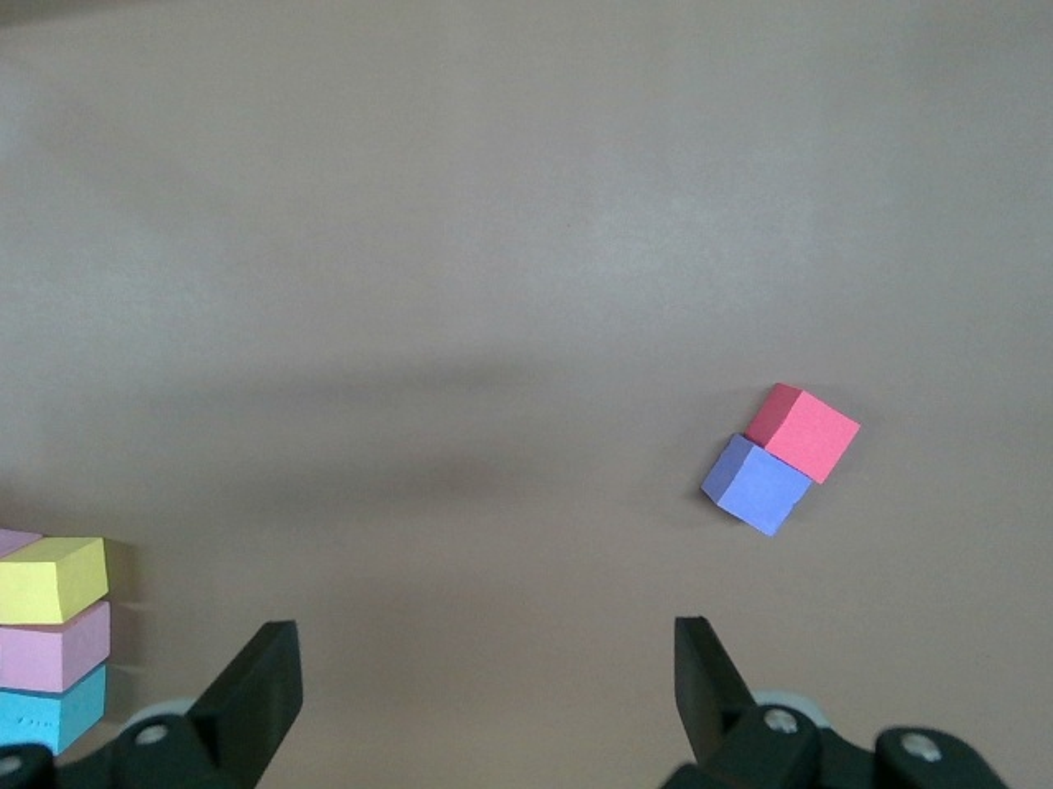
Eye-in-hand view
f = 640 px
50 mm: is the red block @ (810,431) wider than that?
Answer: yep
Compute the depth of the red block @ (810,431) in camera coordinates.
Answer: about 536 mm
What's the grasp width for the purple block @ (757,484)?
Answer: about 75 mm
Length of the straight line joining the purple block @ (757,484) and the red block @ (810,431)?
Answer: about 63 mm
